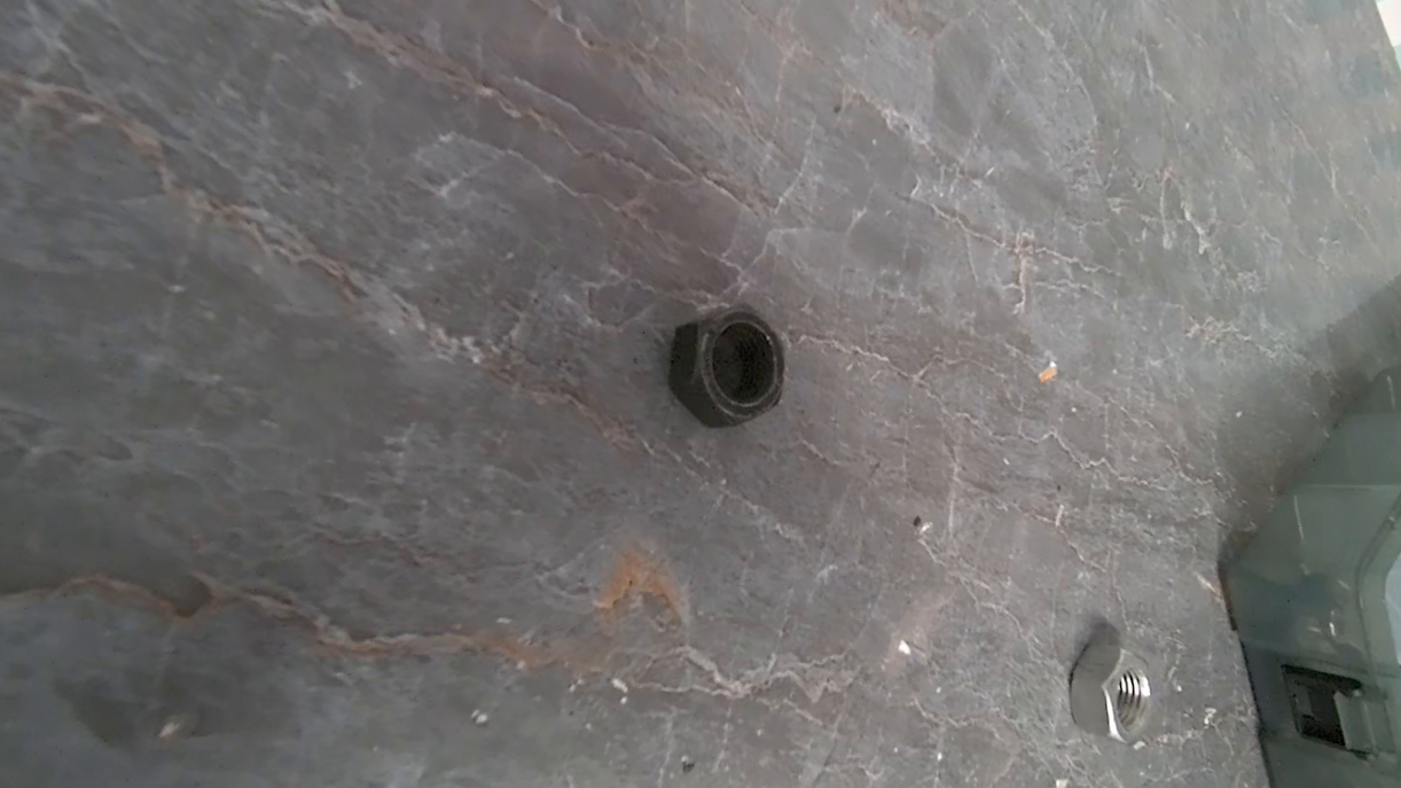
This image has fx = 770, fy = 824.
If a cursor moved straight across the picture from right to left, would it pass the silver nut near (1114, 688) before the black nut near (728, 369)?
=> Yes.
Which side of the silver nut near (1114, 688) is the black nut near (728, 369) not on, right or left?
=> Right.
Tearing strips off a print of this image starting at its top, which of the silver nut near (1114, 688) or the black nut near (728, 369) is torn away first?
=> The black nut.
